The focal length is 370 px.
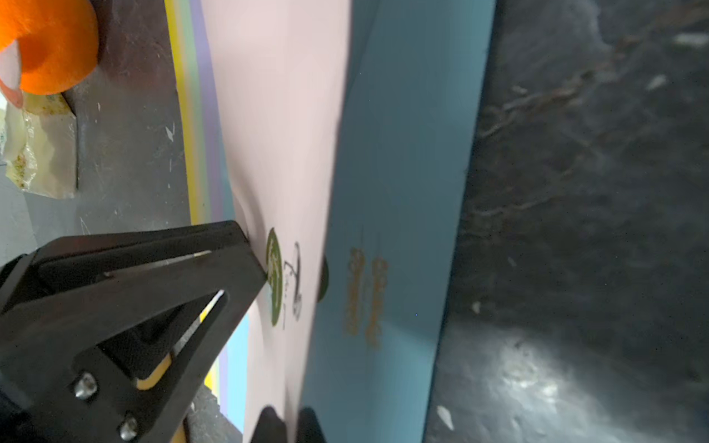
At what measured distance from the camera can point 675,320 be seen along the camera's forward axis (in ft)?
0.28

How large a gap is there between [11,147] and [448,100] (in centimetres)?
35.4

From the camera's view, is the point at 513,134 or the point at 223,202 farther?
the point at 223,202

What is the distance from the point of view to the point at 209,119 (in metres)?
0.17

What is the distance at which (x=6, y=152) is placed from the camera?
0.886 feet

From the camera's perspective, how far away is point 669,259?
0.08 metres

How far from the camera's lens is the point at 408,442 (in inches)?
5.34

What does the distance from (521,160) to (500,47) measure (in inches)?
0.97

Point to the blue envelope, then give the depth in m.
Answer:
(402, 164), 0.113 m

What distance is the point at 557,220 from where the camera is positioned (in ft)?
0.31

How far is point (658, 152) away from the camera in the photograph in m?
0.08

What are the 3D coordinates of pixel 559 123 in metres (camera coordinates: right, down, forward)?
(0.043, -0.020, 0.089)

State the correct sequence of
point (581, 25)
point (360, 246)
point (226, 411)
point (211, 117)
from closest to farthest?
point (581, 25) < point (360, 246) < point (211, 117) < point (226, 411)

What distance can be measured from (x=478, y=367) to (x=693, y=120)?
7.1 centimetres

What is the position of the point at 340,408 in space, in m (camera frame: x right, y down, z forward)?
(-0.007, 0.069, 0.152)

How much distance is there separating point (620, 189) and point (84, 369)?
5.51 inches

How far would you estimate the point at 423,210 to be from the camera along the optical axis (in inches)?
4.42

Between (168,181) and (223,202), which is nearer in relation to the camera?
(223,202)
